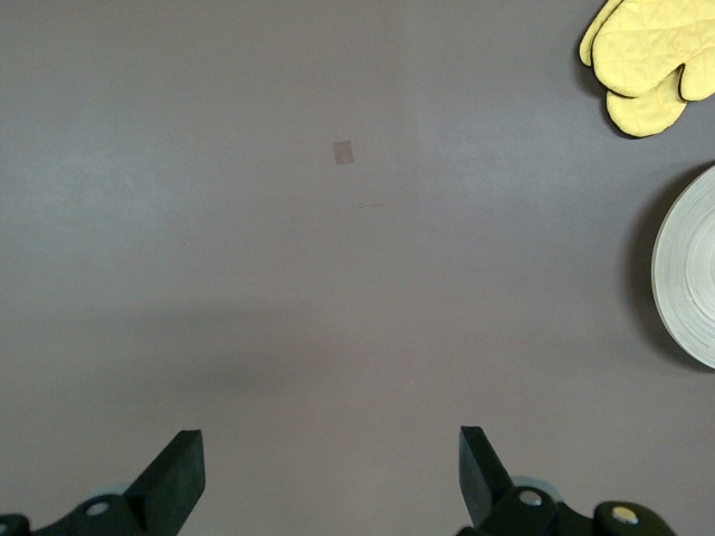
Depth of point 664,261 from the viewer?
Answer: Estimated at 55.2 cm.
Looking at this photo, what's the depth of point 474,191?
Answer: About 58.3 cm.
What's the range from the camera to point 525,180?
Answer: Its depth is about 58.0 cm.
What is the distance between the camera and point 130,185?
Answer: That's 58.9 cm.
